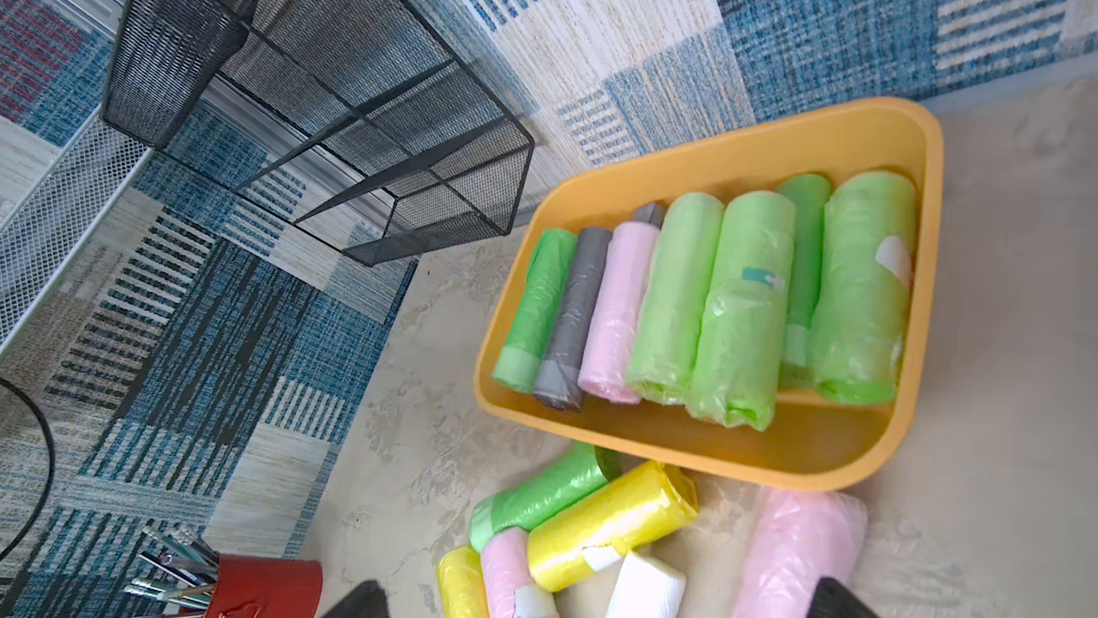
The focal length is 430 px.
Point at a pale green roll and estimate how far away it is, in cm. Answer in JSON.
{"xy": [669, 321], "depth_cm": 28.7}
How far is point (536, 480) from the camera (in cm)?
37.9
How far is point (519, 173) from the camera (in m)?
0.503
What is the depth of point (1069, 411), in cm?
23.0
